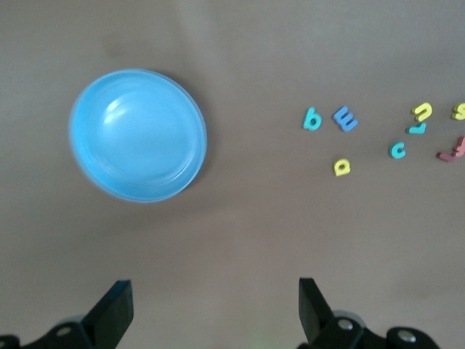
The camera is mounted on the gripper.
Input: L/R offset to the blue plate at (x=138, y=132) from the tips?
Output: Left 13.8 centimeters.
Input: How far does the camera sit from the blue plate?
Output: 43.2 centimeters.
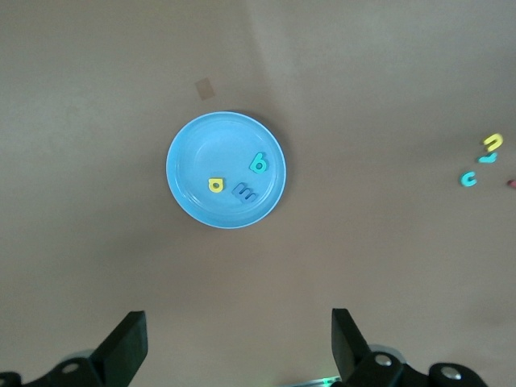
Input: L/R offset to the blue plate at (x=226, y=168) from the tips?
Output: Left 4.7 centimeters.
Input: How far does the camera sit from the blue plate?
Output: 53.2 centimeters.
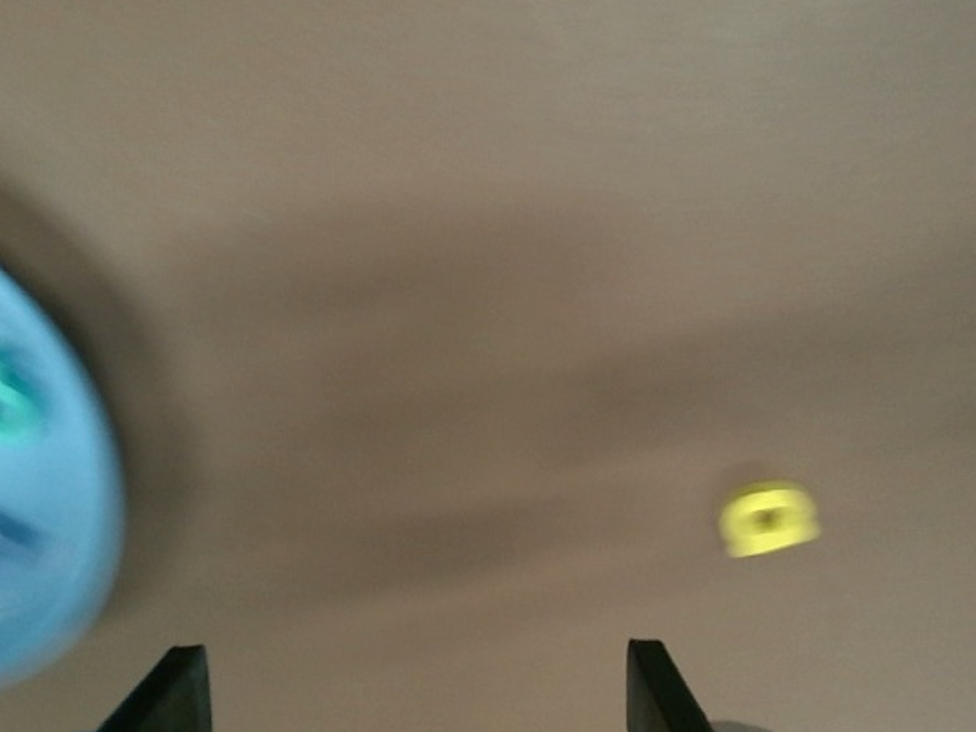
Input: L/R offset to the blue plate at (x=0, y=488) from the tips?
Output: Left 15.9 centimeters.
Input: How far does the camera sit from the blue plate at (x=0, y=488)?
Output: 25.5 centimeters.
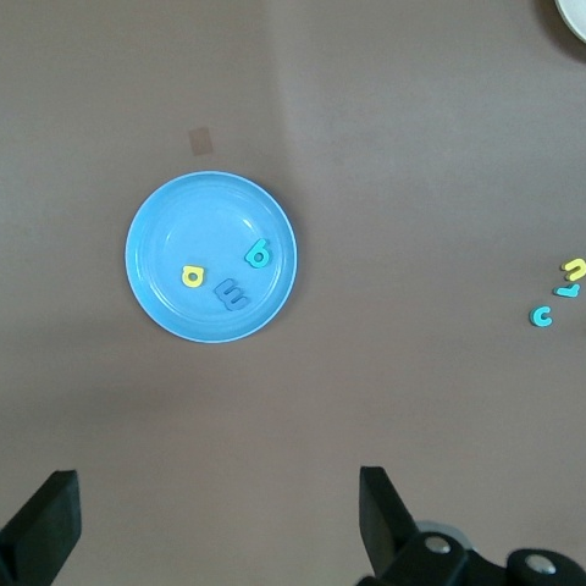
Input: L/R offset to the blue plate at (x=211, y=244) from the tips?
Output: Left 3.8 centimeters.
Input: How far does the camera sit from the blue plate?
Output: 56.2 centimeters.
